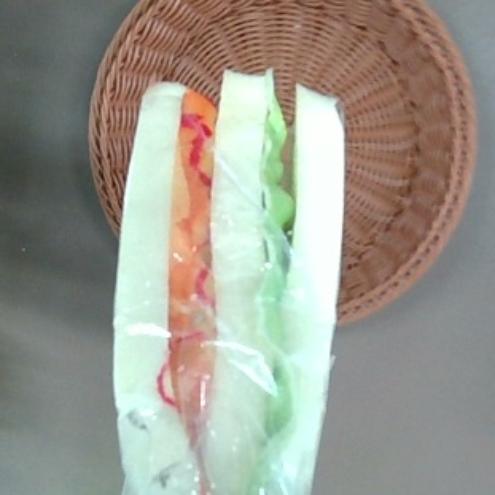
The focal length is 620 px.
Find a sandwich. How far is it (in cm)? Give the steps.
Location: (226, 362)
Endpoints: (113, 354), (330, 364)
Size in pixels = sqrt((330 - 113)^2 + (364 - 354)^2) = 217 px
Physical size: about 4.1 cm
Distance from the camera = focal length * physical size / size in pixels = 620 * 4.1 / 217 = 11.7 cm
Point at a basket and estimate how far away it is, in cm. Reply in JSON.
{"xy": [390, 93], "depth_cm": 48.2}
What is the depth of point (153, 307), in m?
0.116
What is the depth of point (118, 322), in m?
0.117
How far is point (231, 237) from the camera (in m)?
0.120
